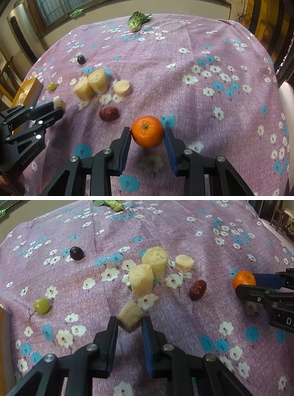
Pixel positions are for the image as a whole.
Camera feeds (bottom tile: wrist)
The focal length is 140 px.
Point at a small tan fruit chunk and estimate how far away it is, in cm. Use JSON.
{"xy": [130, 318], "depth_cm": 11.8}
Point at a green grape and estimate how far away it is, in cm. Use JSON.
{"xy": [41, 305], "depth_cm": 17.5}
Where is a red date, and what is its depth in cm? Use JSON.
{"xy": [198, 287], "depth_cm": 15.6}
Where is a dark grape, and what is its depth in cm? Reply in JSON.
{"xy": [76, 253], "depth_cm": 23.2}
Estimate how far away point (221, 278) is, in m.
0.18
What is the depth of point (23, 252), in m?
0.32
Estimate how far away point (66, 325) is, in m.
0.15
